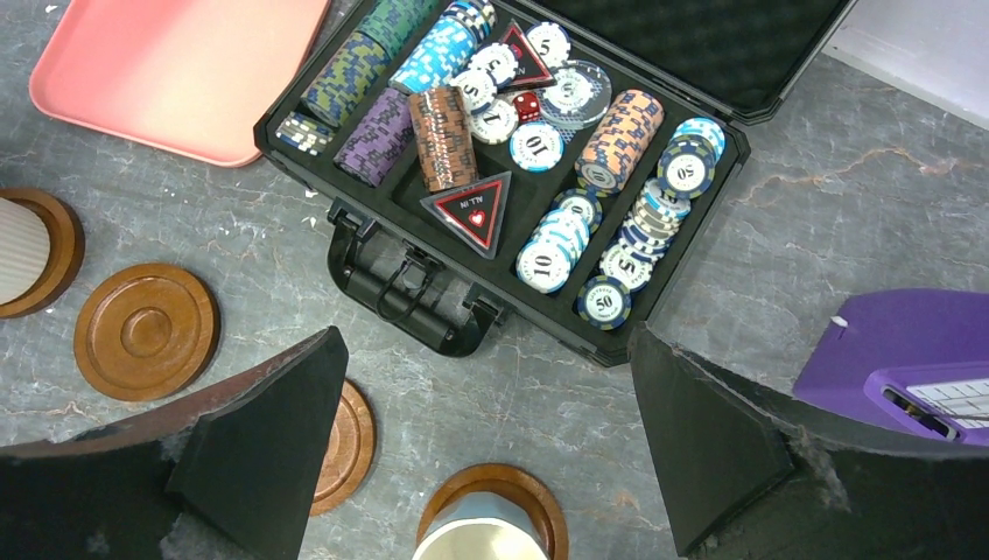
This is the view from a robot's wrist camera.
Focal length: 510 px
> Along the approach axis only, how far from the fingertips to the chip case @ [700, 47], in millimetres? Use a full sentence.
For the fingertips to be even with the chip case @ [700, 47], the arm must advance 303 mm.
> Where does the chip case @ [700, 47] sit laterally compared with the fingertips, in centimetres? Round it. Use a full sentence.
The sideways correction needed to align the end effector with the chip case @ [700, 47] is 16 cm right.
